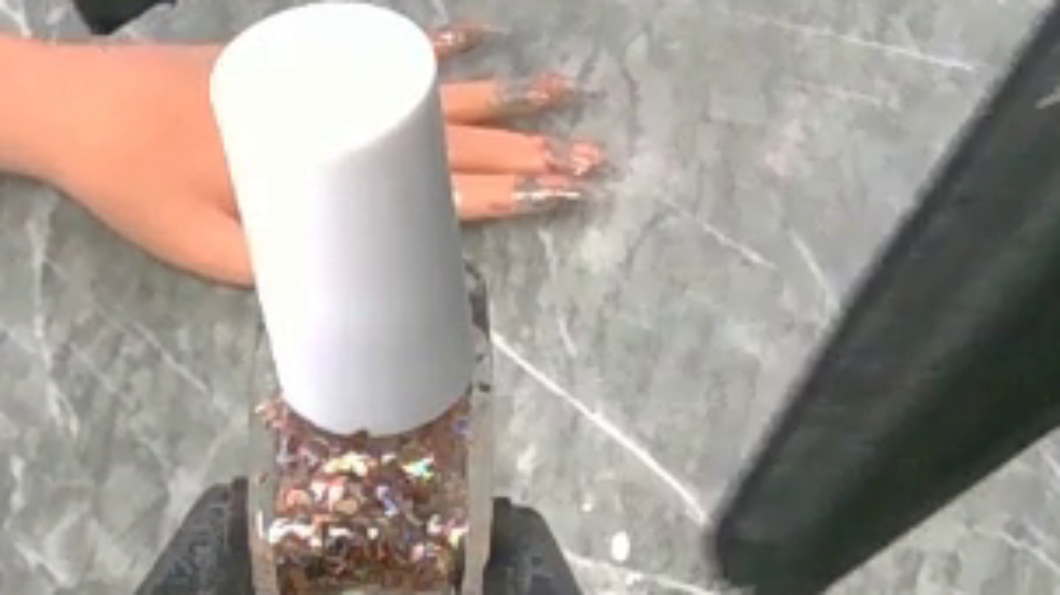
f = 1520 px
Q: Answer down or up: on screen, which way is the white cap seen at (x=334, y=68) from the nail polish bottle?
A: Up
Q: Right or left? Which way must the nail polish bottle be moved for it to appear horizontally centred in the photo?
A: Right
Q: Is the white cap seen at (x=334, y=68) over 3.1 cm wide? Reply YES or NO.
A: NO
